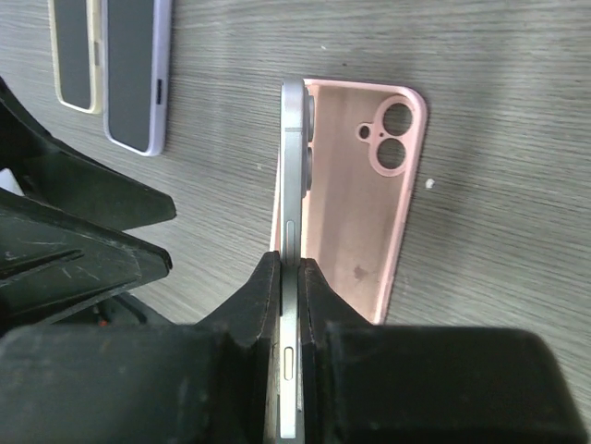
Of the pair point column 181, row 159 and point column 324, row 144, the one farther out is point column 181, row 159.
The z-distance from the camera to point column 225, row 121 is 0.256 m.
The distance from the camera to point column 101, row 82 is 0.324 m.
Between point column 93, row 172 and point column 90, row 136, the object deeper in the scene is point column 90, row 136.
